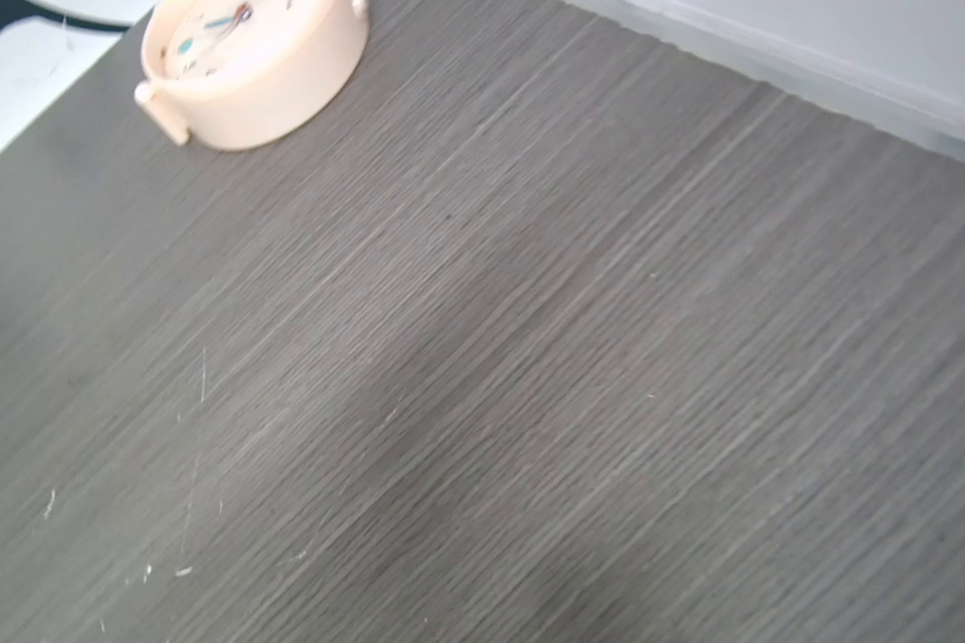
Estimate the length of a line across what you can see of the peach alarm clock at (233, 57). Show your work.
Physical span: about 12.3 cm
Endpoints: (141, 57), (361, 57)
Apparent span = 361 - 141 = 220 px
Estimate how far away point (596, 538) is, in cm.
14.1
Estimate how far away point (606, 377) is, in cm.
15.8
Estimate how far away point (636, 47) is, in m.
0.206
